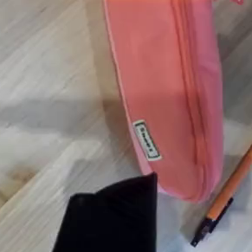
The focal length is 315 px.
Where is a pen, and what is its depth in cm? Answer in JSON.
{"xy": [231, 186], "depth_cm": 33.0}
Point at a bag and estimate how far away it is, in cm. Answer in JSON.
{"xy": [164, 93], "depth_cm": 24.2}
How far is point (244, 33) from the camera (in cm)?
33.6
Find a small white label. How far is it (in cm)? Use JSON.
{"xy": [146, 140], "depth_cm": 27.0}
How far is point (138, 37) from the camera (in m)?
0.25
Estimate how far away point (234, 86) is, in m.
0.34
